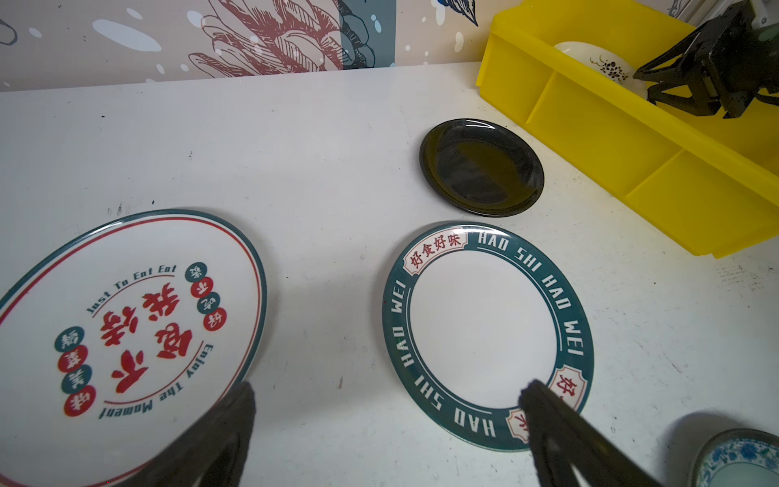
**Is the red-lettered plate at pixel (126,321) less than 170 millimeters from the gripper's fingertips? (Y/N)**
N

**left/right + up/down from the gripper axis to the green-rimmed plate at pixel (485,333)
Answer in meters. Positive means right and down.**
(0.091, 0.095)

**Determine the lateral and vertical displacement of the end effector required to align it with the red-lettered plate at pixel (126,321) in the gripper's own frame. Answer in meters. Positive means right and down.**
(-0.212, 0.070)

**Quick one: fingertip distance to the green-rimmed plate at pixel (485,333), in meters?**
0.179

